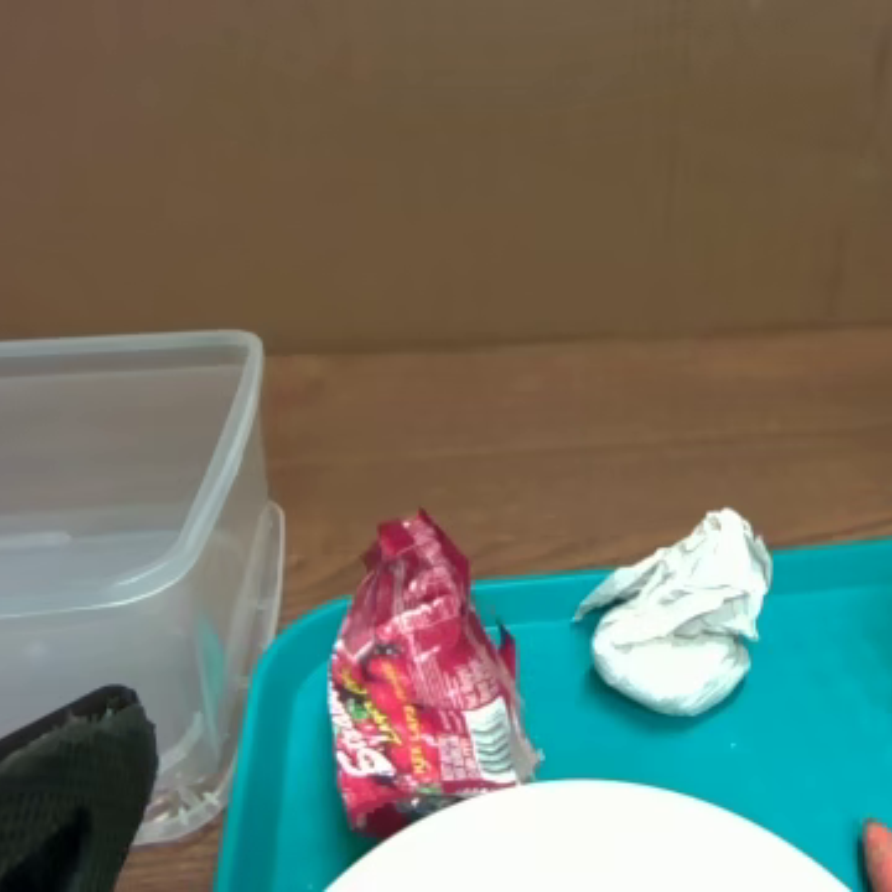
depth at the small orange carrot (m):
0.244
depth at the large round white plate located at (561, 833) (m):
0.243
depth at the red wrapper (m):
0.264
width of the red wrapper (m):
0.071
